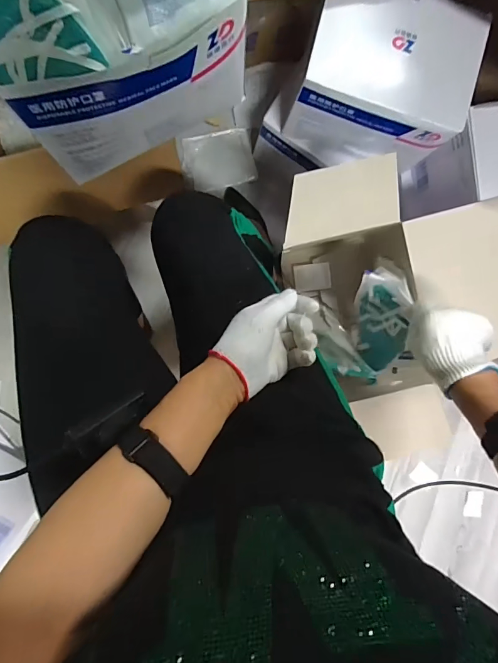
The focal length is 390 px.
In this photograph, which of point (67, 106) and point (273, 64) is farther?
point (273, 64)

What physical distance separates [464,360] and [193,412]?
0.33m

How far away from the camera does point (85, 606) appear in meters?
0.23

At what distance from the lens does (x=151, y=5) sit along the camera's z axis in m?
0.37

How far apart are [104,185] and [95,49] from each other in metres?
0.28

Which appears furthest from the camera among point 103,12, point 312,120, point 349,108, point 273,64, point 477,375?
point 273,64

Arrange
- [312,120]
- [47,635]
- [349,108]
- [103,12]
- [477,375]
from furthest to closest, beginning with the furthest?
[312,120], [349,108], [477,375], [103,12], [47,635]

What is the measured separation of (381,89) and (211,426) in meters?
0.58

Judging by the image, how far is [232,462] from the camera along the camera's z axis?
34.5cm

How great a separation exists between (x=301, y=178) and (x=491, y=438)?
0.41 meters

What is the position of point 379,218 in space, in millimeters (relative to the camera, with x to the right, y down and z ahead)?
(203, -176, 602)

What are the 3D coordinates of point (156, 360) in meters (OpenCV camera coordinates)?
(-0.119, 0.037, 0.501)

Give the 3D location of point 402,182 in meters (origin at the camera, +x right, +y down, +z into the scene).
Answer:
(0.318, -0.310, 0.804)

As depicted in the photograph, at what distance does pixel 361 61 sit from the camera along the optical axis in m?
0.59

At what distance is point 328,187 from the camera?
22.85 inches

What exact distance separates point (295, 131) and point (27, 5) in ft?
1.59

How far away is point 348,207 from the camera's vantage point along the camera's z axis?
0.60 m

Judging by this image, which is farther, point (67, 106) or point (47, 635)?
point (67, 106)

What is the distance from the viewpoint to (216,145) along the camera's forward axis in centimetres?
91.7

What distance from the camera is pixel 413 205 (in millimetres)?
815

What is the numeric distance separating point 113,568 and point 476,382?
411mm

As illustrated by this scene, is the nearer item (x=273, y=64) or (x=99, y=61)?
(x=99, y=61)

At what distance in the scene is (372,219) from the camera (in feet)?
1.98
